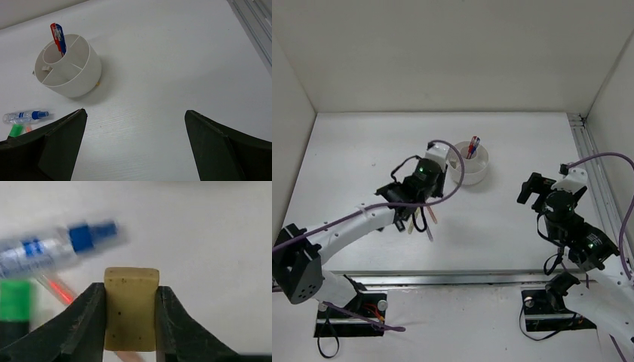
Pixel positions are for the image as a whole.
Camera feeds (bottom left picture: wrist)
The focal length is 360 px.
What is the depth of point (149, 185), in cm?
31.4
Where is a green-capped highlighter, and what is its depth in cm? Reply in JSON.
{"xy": [15, 301], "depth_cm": 28.7}
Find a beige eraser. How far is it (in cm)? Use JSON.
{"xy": [131, 319], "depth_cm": 14.4}
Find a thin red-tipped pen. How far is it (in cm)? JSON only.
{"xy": [60, 292], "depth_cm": 29.7}
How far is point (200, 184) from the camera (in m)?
0.314
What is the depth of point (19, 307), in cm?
28.7
